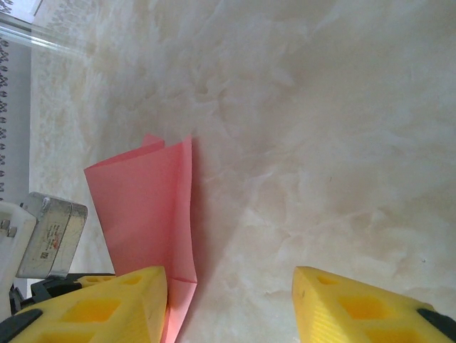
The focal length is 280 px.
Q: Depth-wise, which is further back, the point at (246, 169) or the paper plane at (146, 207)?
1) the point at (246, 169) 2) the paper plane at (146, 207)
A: 2) the paper plane at (146, 207)
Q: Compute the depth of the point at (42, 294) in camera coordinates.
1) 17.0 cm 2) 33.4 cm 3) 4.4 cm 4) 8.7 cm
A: 1) 17.0 cm
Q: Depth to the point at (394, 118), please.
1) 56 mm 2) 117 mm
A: 2) 117 mm
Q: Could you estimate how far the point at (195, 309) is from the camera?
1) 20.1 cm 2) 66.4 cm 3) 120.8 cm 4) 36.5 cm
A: 1) 20.1 cm
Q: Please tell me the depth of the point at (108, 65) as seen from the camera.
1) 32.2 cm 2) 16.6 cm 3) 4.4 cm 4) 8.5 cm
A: 1) 32.2 cm
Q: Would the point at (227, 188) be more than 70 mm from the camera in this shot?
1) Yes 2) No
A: 1) Yes
